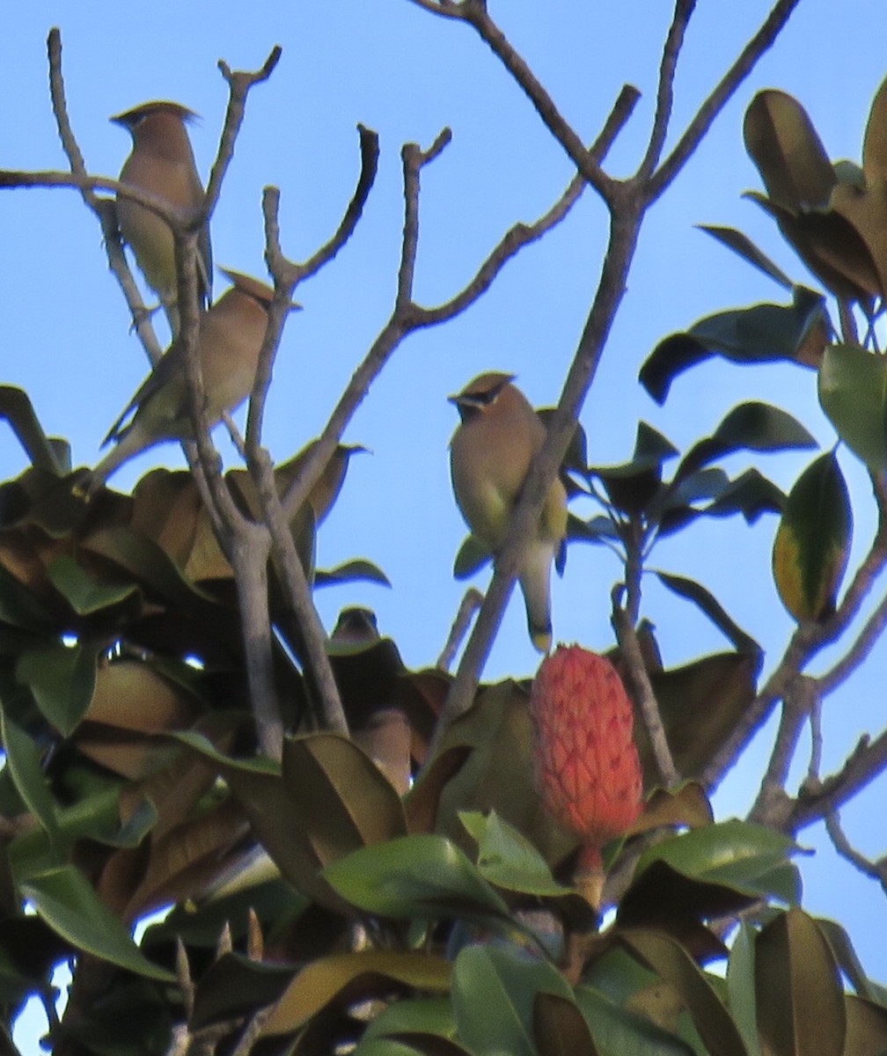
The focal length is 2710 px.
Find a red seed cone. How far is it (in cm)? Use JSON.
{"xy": [585, 746], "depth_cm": 122.9}
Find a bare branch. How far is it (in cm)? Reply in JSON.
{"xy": [641, 691], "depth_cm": 151.3}
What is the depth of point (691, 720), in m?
1.590
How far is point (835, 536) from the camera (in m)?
1.654
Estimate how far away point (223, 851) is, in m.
1.494
